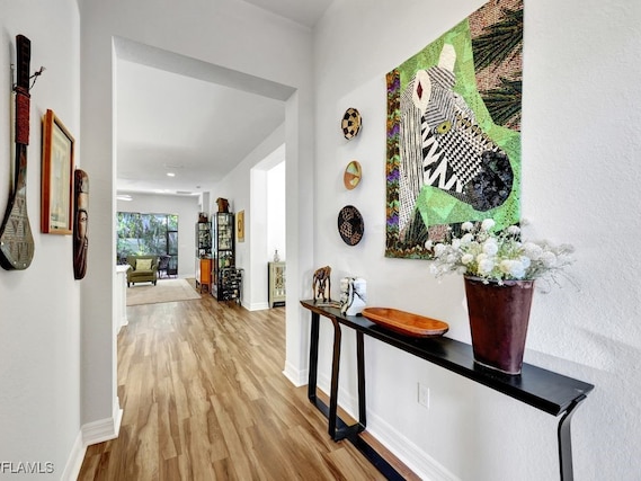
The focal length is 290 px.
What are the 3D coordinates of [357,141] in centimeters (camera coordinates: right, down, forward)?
(27, -69, 201)

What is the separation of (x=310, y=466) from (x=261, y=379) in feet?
3.78

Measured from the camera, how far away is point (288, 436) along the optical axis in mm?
1867

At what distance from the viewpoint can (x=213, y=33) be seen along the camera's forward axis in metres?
2.19

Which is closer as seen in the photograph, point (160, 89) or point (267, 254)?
point (160, 89)

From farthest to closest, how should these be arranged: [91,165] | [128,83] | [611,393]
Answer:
[128,83] → [91,165] → [611,393]

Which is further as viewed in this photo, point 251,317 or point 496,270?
point 251,317

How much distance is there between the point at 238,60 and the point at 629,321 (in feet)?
8.78

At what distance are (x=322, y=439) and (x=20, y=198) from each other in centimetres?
190

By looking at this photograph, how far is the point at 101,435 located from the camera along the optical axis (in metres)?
1.88

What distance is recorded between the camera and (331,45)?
2314mm

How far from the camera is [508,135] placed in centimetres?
112

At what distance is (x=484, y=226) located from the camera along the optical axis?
1.02m

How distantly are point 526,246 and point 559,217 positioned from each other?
0.23m

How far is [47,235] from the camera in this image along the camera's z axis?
1308 millimetres

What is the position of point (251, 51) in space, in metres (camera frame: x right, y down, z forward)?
(-0.53, -1.50, 2.32)

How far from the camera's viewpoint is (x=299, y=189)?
253 cm

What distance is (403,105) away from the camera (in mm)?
1621

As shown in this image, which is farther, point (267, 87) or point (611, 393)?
point (267, 87)

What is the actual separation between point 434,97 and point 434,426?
1666 millimetres

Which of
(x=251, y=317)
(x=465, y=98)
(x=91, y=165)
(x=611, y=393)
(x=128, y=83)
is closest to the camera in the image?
(x=611, y=393)

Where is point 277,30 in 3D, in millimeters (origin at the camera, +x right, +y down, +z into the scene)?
(-346, -1746, 2433)

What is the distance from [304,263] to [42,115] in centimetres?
178
